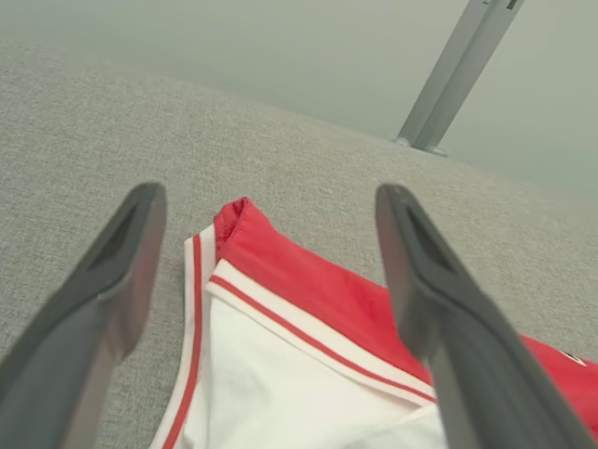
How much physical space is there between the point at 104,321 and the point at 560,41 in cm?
82.0

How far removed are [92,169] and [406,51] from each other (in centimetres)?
55.5

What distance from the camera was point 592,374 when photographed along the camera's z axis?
0.301 metres

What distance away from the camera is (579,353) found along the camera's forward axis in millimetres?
323

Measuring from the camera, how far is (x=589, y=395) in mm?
280

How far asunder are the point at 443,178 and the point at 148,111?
245mm

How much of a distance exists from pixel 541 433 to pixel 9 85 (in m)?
0.365

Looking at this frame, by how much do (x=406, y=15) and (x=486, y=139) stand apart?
246mm

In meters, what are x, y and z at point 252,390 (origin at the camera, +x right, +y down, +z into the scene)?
(-0.018, 0.064, 0.210)

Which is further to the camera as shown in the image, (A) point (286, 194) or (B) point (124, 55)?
(B) point (124, 55)

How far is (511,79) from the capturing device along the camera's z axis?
0.773 meters

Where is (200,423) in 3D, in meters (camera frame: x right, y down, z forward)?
(-0.037, 0.074, 0.205)

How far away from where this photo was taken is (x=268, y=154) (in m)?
0.372

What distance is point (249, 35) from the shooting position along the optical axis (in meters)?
0.698

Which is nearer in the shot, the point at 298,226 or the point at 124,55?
the point at 298,226

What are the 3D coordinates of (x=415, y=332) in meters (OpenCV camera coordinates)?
(0.018, 0.017, 0.088)

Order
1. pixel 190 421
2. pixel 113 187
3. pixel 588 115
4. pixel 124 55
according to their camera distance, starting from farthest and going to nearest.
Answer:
pixel 588 115 → pixel 124 55 → pixel 113 187 → pixel 190 421

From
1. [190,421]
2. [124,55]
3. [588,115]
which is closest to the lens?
[190,421]

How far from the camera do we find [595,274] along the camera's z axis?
0.404 metres

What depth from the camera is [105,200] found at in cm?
27.7

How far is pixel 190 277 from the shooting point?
245 millimetres

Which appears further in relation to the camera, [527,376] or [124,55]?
[124,55]

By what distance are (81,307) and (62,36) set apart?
72.4 cm
